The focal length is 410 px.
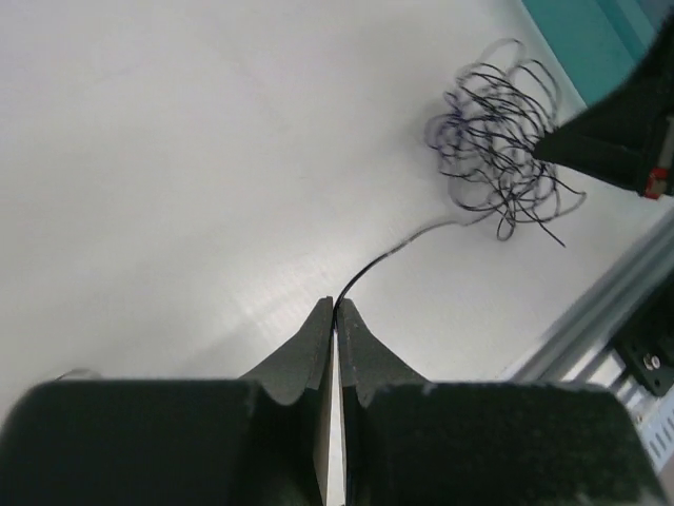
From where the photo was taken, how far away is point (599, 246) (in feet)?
1.338

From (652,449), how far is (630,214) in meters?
0.229

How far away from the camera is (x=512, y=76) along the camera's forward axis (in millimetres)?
418

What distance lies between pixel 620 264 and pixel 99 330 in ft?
1.523

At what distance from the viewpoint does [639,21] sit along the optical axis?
0.361 meters

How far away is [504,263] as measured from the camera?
0.367m

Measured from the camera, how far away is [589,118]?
0.267 meters

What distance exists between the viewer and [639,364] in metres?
0.379

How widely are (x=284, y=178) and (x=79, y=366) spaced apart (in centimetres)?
18.6

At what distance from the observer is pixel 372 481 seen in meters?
0.039

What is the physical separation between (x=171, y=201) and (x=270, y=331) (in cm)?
11.4

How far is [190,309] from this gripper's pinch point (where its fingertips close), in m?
0.163

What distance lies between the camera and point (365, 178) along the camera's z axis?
1.117 ft

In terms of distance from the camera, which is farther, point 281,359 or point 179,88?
point 179,88

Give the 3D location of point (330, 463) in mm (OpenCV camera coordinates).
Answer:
(-2, 43, 87)

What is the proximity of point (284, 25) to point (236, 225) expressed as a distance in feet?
0.598

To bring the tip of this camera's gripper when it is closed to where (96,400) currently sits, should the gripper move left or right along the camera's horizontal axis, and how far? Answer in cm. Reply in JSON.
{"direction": "left", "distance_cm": 1.8}

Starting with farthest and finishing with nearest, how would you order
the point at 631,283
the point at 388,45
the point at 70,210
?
the point at 631,283
the point at 388,45
the point at 70,210

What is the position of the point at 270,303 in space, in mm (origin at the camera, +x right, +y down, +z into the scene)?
(-49, 31, 295)

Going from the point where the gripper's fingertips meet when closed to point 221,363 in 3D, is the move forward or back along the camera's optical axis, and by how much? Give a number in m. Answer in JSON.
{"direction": "forward", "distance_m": 0.128}

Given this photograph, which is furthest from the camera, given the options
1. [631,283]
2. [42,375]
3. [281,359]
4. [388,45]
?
[631,283]

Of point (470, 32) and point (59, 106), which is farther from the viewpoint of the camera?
point (470, 32)

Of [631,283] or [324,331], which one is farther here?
[631,283]

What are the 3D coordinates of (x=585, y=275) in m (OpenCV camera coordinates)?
(0.236, 0.015, 0.394)

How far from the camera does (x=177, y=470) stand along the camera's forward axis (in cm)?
3.0

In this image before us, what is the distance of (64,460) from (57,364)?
26.9 cm

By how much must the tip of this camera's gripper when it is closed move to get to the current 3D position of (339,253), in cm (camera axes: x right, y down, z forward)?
(0.2, -2.2, 17.0)
